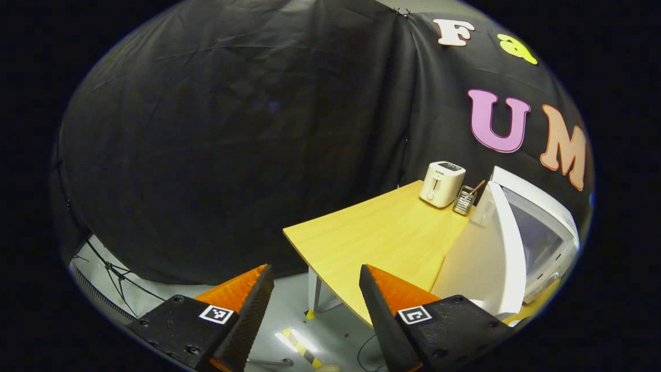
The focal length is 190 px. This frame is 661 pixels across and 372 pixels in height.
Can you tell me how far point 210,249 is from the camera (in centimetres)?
61.6

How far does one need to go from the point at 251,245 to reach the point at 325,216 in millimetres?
409

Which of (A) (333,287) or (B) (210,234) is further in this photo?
(B) (210,234)

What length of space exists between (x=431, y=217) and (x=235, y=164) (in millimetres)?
686

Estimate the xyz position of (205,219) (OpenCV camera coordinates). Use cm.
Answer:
(-44.9, 13.4, 54.1)

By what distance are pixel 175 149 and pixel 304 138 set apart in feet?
1.38

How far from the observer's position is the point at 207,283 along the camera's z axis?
2.450 ft

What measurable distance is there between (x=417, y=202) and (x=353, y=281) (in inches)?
18.31

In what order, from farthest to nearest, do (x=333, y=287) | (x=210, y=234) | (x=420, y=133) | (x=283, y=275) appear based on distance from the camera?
(x=283, y=275) > (x=420, y=133) > (x=210, y=234) > (x=333, y=287)

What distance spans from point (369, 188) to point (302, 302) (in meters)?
0.87

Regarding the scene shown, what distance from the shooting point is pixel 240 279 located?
0.10 m

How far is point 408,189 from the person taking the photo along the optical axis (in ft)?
2.51

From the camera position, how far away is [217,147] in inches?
17.78

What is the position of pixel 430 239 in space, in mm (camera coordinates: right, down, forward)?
(295, 175, 460)

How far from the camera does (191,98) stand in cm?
33.9

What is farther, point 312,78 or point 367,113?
point 367,113

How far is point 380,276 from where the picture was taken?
118mm

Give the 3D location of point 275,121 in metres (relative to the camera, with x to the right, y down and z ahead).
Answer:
(-0.164, -0.225, 0.511)

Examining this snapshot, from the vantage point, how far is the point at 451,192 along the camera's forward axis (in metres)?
0.61

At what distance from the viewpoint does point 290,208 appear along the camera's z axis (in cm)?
69.5

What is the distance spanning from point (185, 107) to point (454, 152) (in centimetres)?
107.8

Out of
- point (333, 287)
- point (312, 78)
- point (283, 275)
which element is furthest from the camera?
point (283, 275)

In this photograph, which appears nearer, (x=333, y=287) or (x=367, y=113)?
(x=333, y=287)
